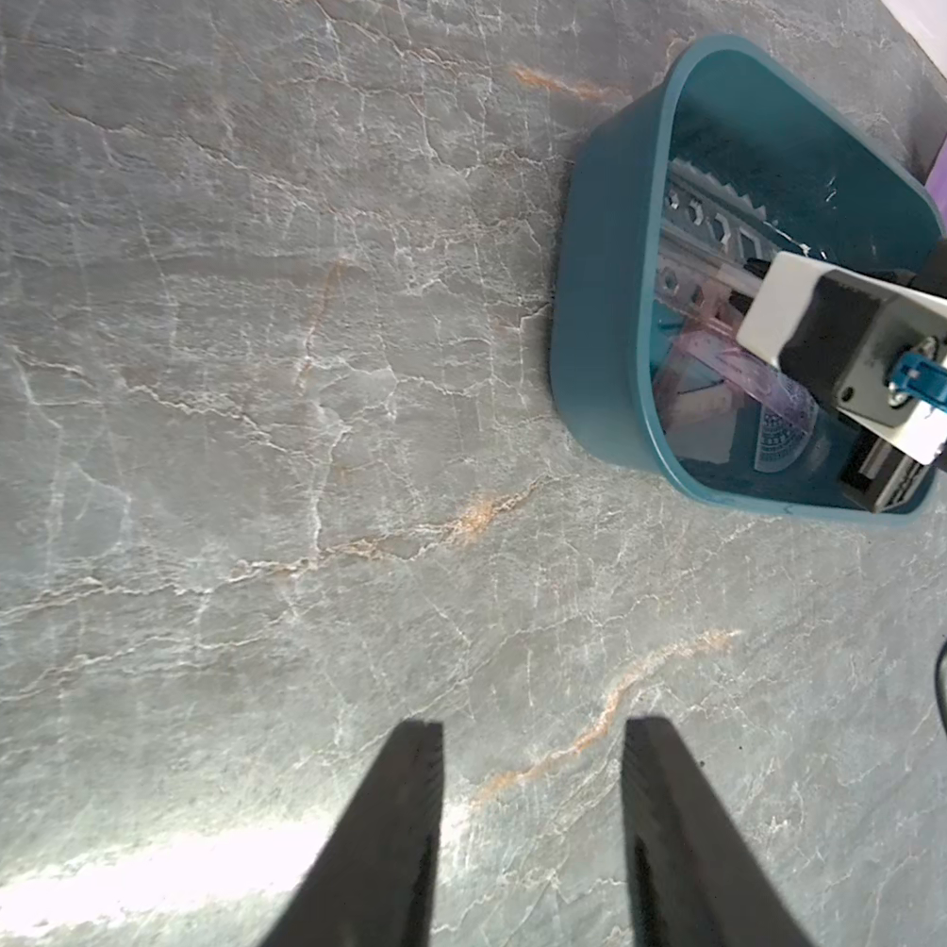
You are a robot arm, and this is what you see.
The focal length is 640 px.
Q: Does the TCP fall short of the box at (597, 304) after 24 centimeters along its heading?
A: no
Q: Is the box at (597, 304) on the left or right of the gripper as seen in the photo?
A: Confirmed: right.
